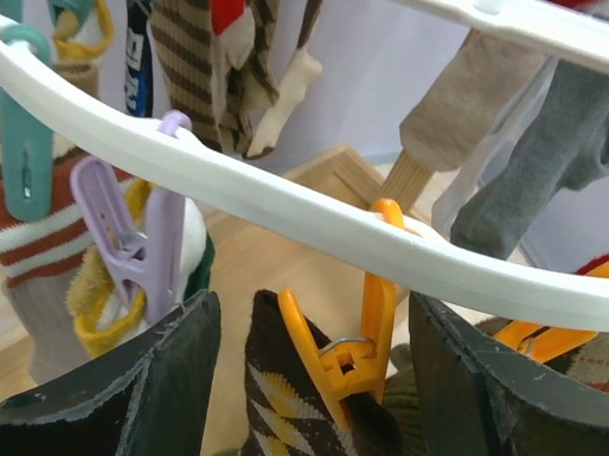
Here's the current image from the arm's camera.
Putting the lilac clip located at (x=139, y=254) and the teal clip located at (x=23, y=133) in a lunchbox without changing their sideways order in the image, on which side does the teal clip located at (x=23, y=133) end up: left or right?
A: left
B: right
A

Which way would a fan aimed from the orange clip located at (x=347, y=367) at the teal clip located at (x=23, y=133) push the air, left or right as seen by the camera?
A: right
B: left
B

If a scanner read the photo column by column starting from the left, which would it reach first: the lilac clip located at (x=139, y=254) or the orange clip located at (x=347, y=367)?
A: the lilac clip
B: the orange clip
A

